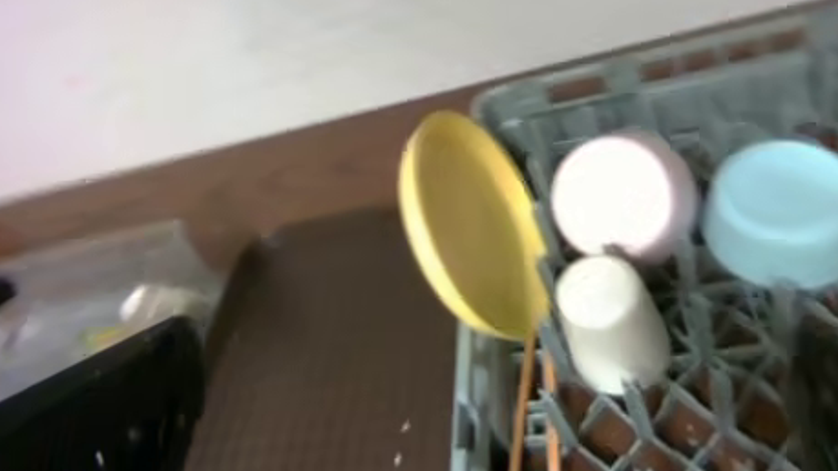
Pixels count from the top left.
The small white cup at (610, 316) has a width of 0.063 m.
Checking the small white cup at (610, 316) against the yellow-green plate, the farther from the camera turns out to be the yellow-green plate.
